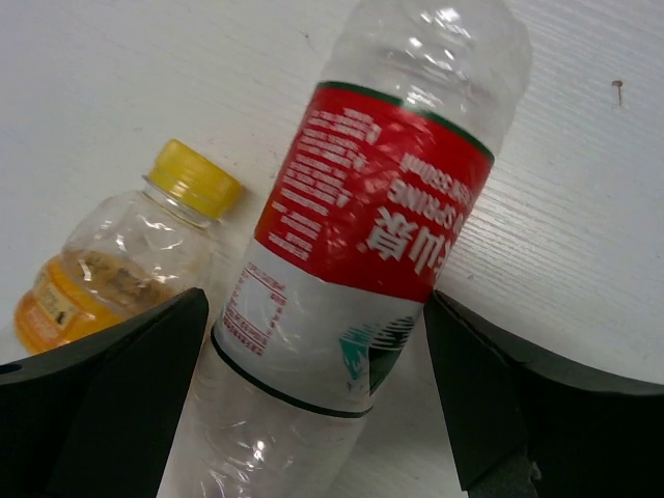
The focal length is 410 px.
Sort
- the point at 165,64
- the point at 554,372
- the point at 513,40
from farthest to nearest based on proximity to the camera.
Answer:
the point at 165,64
the point at 513,40
the point at 554,372

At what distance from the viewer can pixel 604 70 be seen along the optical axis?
153mm

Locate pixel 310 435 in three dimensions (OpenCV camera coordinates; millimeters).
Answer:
(-7, 56, 126)

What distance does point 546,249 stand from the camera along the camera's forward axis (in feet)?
0.523

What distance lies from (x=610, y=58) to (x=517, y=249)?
0.262 ft

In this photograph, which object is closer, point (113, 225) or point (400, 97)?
point (400, 97)

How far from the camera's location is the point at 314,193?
0.113 meters

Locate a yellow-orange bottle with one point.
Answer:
(115,254)

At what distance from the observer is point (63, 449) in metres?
0.071

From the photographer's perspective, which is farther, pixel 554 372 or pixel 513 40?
pixel 513 40

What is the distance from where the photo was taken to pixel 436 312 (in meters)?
0.138

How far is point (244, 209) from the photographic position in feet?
0.579

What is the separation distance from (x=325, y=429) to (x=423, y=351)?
60 mm

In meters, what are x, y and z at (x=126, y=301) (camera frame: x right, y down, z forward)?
(-0.072, 0.016, 0.141)

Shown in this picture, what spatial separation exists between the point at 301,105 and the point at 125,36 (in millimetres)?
88

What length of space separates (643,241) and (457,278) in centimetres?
7.1

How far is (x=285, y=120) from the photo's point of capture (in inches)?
6.78

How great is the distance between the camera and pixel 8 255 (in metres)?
0.195
